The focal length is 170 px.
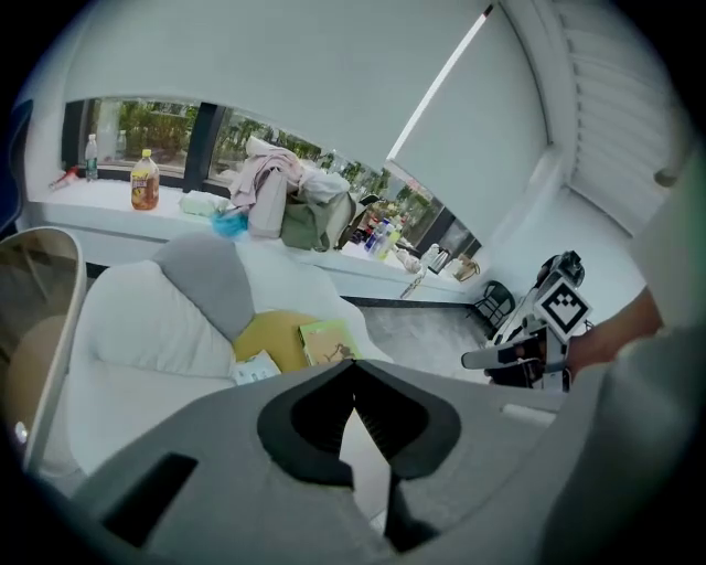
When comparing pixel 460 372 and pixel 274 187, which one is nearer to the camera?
pixel 274 187

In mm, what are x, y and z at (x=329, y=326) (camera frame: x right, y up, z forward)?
(-90, -151, 548)

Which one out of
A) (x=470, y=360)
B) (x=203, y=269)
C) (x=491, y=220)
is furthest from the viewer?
(x=491, y=220)

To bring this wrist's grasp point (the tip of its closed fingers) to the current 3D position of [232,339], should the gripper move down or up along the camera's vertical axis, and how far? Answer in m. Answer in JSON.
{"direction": "down", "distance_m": 0.122}

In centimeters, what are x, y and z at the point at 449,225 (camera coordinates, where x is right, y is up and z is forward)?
(82.4, 49.2, 131.3)

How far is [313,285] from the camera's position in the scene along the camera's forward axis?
0.66m

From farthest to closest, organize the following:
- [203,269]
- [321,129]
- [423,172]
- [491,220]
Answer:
[491,220] → [423,172] → [321,129] → [203,269]

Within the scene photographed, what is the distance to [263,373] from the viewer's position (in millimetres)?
379

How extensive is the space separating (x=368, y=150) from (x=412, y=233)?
1001 millimetres

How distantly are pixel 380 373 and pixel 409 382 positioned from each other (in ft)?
0.05

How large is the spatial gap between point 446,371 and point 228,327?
55.38 inches

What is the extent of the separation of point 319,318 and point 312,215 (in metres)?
0.38

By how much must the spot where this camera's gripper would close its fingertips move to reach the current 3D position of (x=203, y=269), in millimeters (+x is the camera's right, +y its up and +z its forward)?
(-406, 84, 236)

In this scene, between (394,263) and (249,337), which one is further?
(394,263)

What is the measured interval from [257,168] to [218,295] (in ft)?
1.42

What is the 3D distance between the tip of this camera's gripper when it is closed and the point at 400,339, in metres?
1.15

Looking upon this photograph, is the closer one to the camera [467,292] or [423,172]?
[423,172]

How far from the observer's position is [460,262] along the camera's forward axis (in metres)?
1.57

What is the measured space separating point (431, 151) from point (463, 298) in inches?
79.01

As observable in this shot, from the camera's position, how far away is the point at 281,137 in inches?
28.30

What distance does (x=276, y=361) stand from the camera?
1.455 feet

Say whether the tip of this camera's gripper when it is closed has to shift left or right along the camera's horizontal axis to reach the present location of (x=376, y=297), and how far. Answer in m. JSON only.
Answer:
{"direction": "right", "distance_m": 0.142}

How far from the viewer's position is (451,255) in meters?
1.83

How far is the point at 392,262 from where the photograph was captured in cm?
104.7

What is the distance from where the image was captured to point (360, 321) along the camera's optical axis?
726mm

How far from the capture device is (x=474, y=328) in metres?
2.07

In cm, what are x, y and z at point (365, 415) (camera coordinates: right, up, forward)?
(0.6, -7.9, 8.3)
